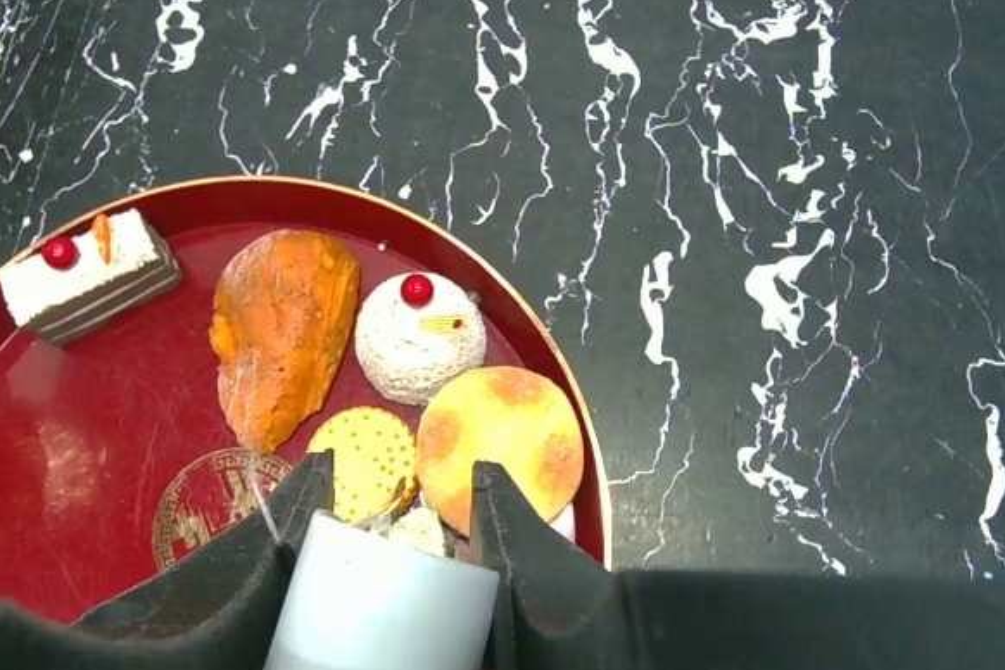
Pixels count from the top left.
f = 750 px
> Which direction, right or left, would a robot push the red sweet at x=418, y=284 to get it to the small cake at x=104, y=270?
Left
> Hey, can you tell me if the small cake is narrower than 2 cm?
No
